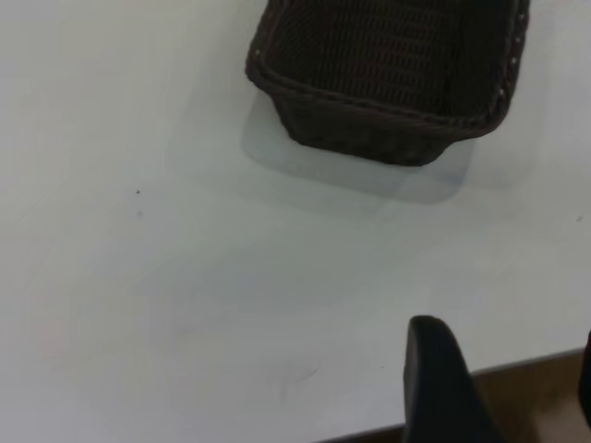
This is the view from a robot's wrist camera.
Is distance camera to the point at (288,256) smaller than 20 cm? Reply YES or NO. NO
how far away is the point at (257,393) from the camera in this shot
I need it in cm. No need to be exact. About 42 cm
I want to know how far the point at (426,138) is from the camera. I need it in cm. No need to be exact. About 43 cm
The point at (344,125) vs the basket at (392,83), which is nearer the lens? The point at (344,125)
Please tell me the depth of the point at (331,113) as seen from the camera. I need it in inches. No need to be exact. About 16 in
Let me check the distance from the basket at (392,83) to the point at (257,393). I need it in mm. About 304 mm
